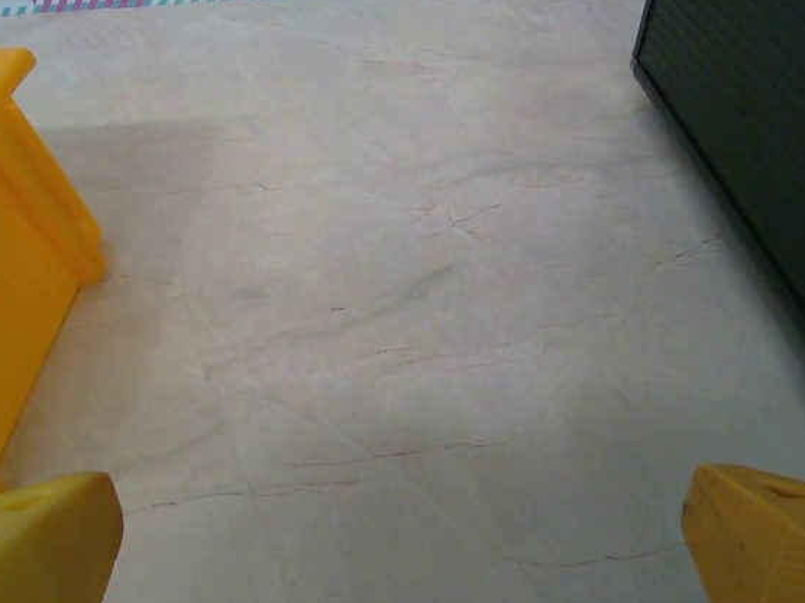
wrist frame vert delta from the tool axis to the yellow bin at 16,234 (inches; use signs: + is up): 0.3
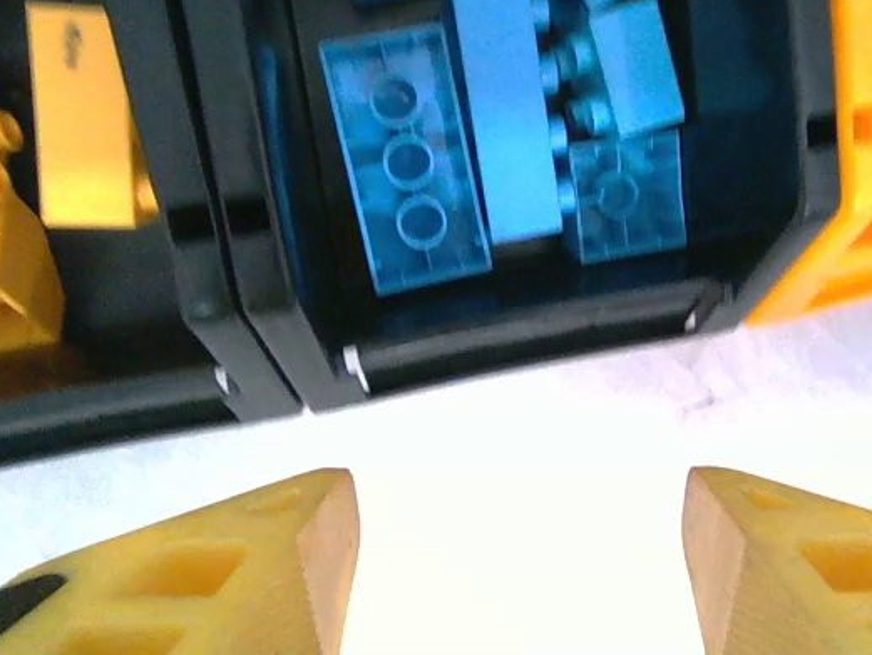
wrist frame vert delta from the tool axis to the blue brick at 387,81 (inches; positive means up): 1.5
